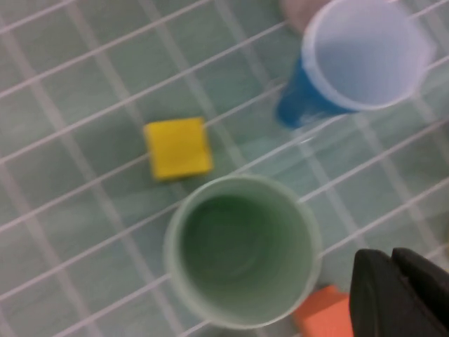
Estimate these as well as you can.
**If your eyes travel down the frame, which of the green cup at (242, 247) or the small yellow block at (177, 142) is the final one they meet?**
the green cup

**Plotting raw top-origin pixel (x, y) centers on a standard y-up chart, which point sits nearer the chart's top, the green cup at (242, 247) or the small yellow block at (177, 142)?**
the green cup

